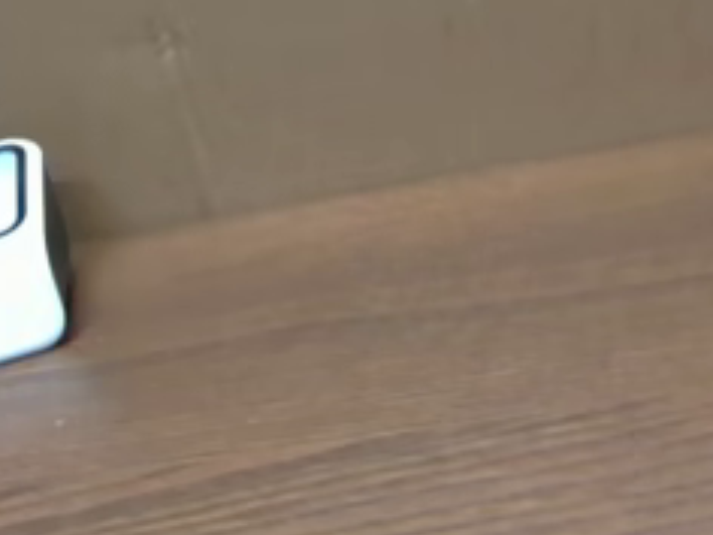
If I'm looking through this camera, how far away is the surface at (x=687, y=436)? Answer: about 0.376 meters
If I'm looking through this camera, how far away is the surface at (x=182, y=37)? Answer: about 0.596 meters
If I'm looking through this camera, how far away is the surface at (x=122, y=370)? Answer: about 0.505 meters
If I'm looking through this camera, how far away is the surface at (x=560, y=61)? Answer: about 0.589 meters
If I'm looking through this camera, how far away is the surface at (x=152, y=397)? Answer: about 0.477 meters
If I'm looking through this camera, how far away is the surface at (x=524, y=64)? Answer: about 0.592 meters
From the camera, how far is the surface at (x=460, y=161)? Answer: about 0.626 meters
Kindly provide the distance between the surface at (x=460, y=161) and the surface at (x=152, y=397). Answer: about 0.258 meters
